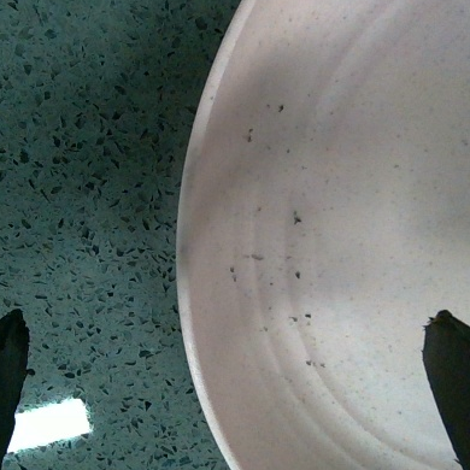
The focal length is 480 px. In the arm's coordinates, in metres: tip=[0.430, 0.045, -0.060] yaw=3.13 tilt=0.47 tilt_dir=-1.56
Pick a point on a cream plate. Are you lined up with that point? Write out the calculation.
Cream plate: at (376, 183)
Spot straight below the gripper: (218, 312)
Error right in the image ≈ 0.044 m
Error up in the image ≈ 0.033 m
Image right, in the arm's axes = (cos(yaw), sin(yaw)) = (cos(3.13), sin(3.13)) = (-1.000, 0.012)
Image up, in the arm's axes = (-sin(yaw), cos(yaw)) = (-0.012, -1.000)
Move = error right × image right + error up × image up = 0.044 × (-1.000, 0.012) + 0.033 × (-0.012, -1.000) = (-0.044, -0.032) m
Goal = tip + move = (0.430, 0.045) + (-0.044, -0.032) = (0.386, 0.013) m
Distance to move = √((-0.044)² + (-0.032)²) = 0.054 m
Lined up (within 0.02 m)? 0.054 ≥ 0.02, so no
